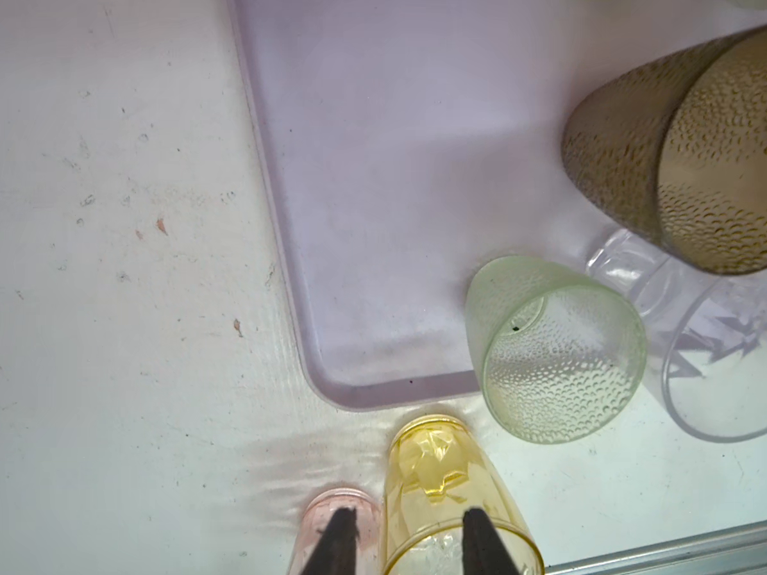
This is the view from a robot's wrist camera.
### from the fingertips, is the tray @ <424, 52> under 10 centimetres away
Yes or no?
No.

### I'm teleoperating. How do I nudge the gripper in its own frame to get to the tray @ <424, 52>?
Right: 0.9 centimetres; up: 9.2 centimetres; forward: 17.0 centimetres.

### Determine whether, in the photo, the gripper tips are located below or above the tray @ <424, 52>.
Below.

